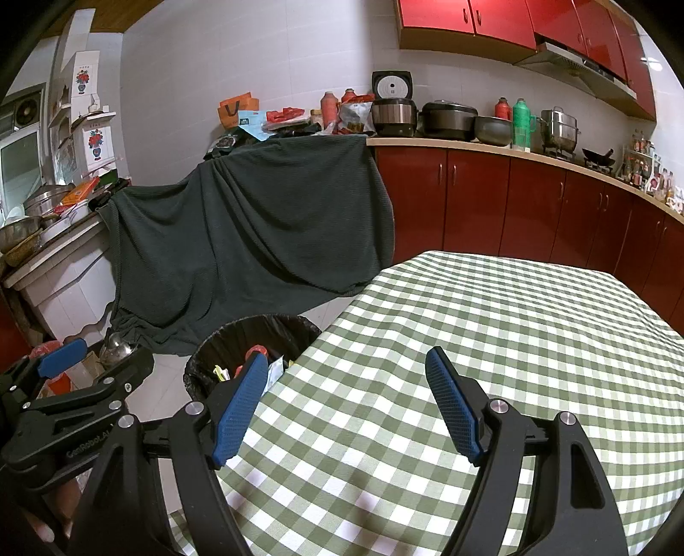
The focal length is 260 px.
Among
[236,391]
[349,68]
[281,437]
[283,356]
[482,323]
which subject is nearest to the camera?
[236,391]

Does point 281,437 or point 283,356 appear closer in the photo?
point 281,437

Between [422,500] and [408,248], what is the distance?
1.337 metres

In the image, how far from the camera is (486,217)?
1.196m

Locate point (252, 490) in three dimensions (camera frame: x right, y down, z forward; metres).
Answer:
(-0.074, 0.160, 0.152)

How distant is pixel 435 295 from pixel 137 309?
147.5cm

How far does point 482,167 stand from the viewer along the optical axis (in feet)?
3.511

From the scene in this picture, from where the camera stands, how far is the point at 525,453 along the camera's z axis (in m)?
0.057

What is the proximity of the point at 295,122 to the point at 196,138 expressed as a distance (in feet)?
3.571

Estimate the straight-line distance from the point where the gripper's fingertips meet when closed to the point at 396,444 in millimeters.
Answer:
114

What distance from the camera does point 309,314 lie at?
1.289 metres

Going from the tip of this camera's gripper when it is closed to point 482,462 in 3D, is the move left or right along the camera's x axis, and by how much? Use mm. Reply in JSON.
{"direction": "right", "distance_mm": 38}

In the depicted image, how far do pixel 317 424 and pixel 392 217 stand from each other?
46.75 inches

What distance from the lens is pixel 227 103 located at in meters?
1.385

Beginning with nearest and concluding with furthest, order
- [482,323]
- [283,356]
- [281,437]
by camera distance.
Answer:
[281,437]
[482,323]
[283,356]

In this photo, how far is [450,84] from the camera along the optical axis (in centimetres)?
124.6

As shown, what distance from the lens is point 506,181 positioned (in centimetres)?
107.4

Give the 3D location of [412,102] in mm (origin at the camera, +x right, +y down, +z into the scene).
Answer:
(354, -978, 1104)

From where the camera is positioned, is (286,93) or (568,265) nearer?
(568,265)

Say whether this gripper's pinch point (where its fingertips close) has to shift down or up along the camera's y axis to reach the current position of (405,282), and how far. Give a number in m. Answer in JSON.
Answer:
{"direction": "up", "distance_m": 0.045}

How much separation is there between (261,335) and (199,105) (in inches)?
87.43

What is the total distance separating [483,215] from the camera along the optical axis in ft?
3.917

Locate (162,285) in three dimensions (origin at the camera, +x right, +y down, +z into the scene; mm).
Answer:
(-1005, -16, 1187)

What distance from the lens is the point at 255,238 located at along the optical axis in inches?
55.20

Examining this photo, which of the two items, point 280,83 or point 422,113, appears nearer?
point 422,113

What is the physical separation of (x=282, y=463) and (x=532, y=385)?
0.829 feet

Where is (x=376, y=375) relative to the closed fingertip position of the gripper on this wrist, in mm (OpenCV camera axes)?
(29, 49, 114)
